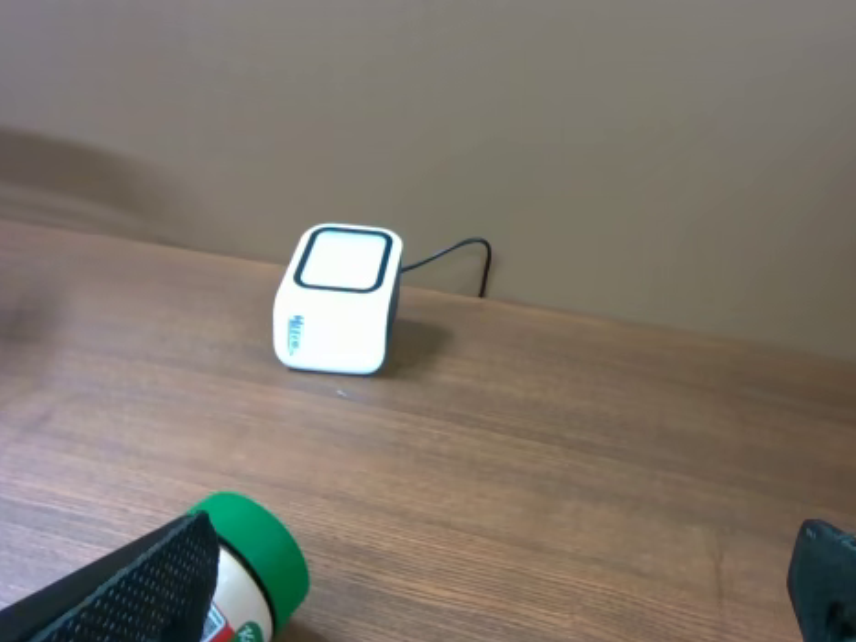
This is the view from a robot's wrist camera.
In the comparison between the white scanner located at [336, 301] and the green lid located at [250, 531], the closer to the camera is the green lid.
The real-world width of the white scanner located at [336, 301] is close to 94 mm.
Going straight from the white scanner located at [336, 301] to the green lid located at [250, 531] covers 244 mm.
